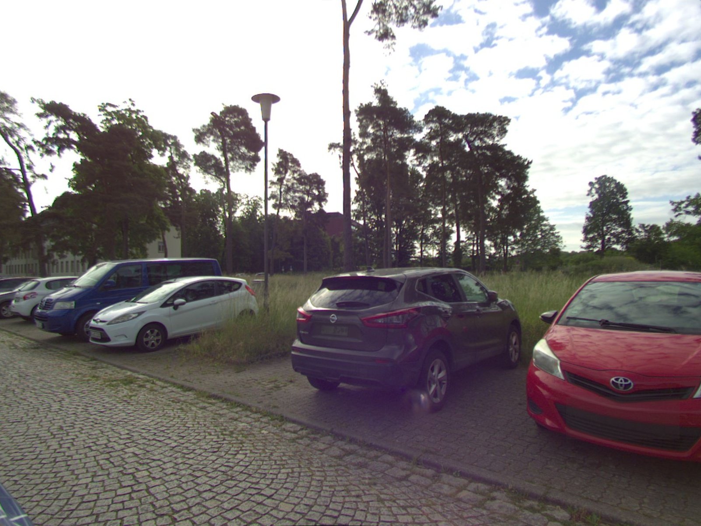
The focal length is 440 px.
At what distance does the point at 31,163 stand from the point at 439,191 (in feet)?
147

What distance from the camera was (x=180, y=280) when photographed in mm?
10196

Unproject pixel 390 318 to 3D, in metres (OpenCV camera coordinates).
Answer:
(0.41, 0.55, 4.54)

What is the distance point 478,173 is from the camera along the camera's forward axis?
4683cm

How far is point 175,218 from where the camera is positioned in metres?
67.8

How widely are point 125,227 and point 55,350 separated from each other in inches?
1565

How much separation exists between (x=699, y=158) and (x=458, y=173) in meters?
20.8

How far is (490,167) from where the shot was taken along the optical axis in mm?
46293

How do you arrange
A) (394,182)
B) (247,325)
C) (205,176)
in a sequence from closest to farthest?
(247,325)
(394,182)
(205,176)

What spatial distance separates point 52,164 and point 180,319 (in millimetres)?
29699

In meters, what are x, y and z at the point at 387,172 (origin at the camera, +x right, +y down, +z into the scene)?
(3.70, -8.97, 44.83)

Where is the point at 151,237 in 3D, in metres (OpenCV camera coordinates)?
(-20.65, -2.57, 44.34)

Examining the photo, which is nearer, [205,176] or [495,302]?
[495,302]

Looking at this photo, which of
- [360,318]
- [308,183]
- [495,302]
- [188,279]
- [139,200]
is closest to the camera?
[360,318]

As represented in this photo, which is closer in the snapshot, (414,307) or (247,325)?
(414,307)

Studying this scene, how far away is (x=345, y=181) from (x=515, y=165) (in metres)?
30.5

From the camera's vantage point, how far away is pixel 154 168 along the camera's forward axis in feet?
161

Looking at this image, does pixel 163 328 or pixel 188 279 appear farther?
pixel 188 279

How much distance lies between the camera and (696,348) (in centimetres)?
347

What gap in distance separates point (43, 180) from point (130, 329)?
44.2 metres

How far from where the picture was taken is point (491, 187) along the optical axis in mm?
49189

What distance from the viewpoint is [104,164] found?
36993mm

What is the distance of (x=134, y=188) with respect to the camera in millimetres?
35021
